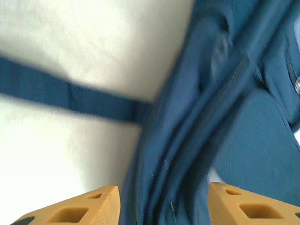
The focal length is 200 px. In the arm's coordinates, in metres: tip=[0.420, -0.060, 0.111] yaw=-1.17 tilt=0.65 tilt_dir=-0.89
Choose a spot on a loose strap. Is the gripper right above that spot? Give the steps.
Loose strap: at (66, 94)
Where the gripper would land: (96, 135)
Error right in the image ≈ -0.019 m
Error up in the image ≈ 0.036 m
Image right, in the arm's axes = (cos(yaw), sin(yaw)) = (cos(-1.17), sin(-1.17)) = (0.390, -0.921)
Image up, in the arm's axes = (-sin(yaw), cos(yaw)) = (0.921, 0.390)
Move = error right · image right + error up · image up = -0.019 · (0.390, -0.921) + 0.036 · (0.921, 0.390) = (0.026, 0.032) m
New position = tip + move = (0.420, -0.060) + (0.026, 0.032) = (0.446, -0.028) m
Distance to move = √(0.026² + 0.032²) = 0.041 m
Lined up (within 0.02 m)? 0.041 ≥ 0.02, so no
